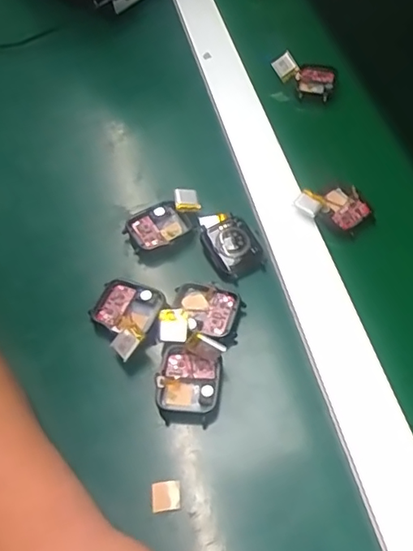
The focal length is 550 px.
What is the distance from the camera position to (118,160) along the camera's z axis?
45.2cm

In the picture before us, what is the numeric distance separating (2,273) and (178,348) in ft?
0.472

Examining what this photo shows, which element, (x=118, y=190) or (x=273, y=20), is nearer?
(x=118, y=190)

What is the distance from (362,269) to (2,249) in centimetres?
35.7

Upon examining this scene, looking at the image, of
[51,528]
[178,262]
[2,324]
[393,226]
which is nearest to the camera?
[51,528]

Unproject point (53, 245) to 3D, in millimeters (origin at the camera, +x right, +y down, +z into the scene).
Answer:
(-113, -23, 411)

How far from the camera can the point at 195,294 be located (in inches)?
14.48

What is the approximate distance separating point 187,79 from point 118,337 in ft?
0.941

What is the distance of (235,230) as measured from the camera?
0.384 metres

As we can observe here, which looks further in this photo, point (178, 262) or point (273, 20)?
point (273, 20)

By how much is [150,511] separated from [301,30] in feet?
1.759

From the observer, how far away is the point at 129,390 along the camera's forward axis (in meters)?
0.358

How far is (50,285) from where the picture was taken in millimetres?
388

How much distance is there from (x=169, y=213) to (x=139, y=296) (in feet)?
0.238

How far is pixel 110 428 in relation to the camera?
33.8 cm

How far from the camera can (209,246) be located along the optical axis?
0.390 metres

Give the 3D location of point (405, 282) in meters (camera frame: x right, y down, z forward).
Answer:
(0.217, 0.008, 0.585)

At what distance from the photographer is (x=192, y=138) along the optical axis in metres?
0.539

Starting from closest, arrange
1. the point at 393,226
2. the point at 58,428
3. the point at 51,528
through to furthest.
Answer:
1. the point at 51,528
2. the point at 58,428
3. the point at 393,226

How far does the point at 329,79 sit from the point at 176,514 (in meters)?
0.379

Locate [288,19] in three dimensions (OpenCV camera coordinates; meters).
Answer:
(0.093, -0.291, 0.603)

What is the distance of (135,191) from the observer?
16.89 inches
